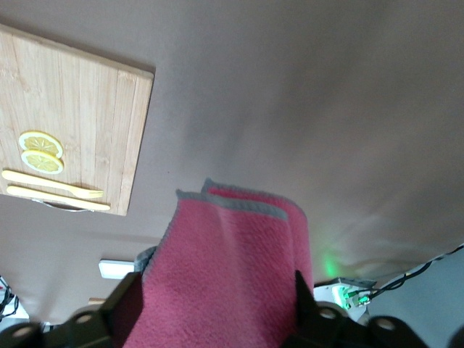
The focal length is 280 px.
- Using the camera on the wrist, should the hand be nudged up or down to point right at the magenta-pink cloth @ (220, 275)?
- Up
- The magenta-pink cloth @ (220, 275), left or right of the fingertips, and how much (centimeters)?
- 0.4 cm to the right
